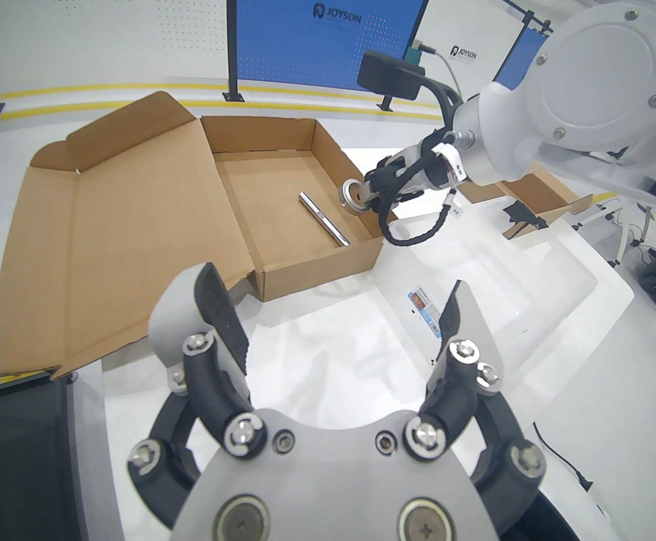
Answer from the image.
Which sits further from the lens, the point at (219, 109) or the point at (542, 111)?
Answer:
The point at (219, 109)
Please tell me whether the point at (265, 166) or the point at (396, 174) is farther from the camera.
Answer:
The point at (265, 166)
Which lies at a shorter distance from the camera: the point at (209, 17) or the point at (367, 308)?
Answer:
The point at (367, 308)
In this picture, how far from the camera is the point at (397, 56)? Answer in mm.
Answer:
2031mm
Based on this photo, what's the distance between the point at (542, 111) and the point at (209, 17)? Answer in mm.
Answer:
2105mm
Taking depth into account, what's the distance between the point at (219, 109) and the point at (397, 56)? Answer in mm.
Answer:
1593mm
